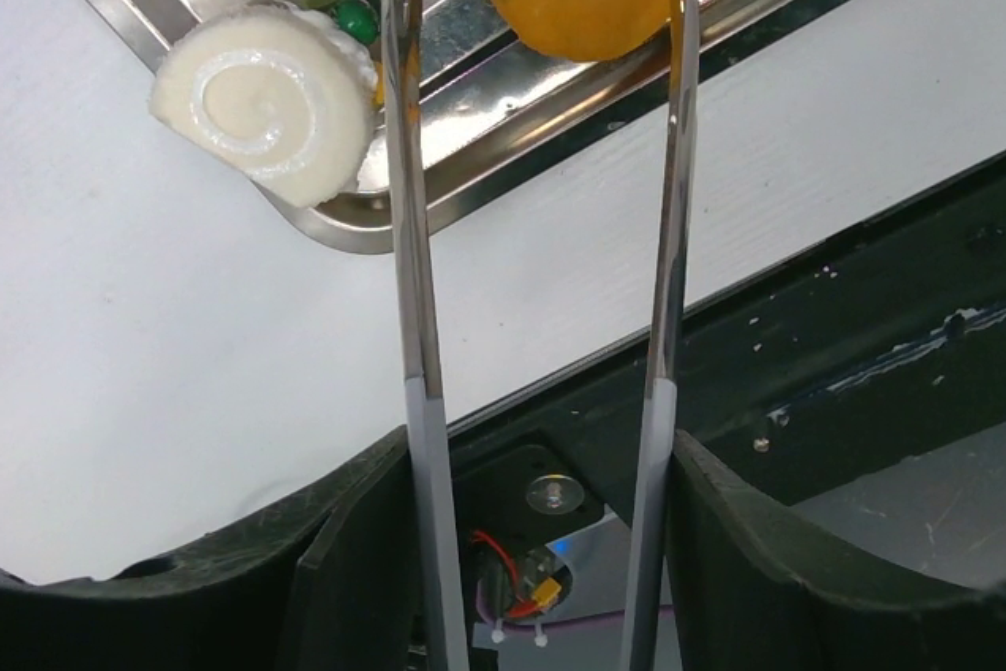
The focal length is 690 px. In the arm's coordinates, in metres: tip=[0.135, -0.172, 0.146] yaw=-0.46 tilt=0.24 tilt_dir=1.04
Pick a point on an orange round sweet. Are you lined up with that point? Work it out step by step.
Orange round sweet: at (581, 18)
Going straight down, the gripper lands at: (556, 184)
Offset right in the picture ≈ 0.009 m
Offset up in the picture ≈ 0.063 m
Picture right, in the arm's axes = (cos(yaw), sin(yaw)) = (cos(-0.46), sin(-0.46)) = (0.896, -0.444)
Picture up, in the arm's axes = (-sin(yaw), cos(yaw)) = (0.444, 0.896)
Move = offset right · picture right + offset up · picture up = 0.009 · (0.896, -0.444) + 0.063 · (0.444, 0.896) = (0.036, 0.052) m
Target = tip + move = (0.135, -0.172) + (0.036, 0.052) = (0.171, -0.120) m
Length of the move = √(0.036² + 0.052²) = 0.063 m
Lined up (within 0.02 m)? 0.063 ≥ 0.02, so no
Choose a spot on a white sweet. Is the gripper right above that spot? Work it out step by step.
White sweet: at (264, 78)
Going straight down, the gripper lands at: (556, 184)
Offset right in the picture ≈ -0.083 m
Offset up in the picture ≈ 0.050 m
Picture right, in the arm's axes = (cos(yaw), sin(yaw)) = (cos(-0.46), sin(-0.46)) = (0.896, -0.444)
Picture up, in the arm's axes = (-sin(yaw), cos(yaw)) = (0.444, 0.896)
Move = offset right · picture right + offset up · picture up = -0.083 · (0.896, -0.444) + 0.050 · (0.444, 0.896) = (-0.052, 0.082) m
Target = tip + move = (0.135, -0.172) + (-0.052, 0.082) = (0.083, -0.090) m
Length of the move = √((-0.052)² + 0.082²) = 0.097 m
Lined up (within 0.02 m)? 0.097 ≥ 0.02, so no
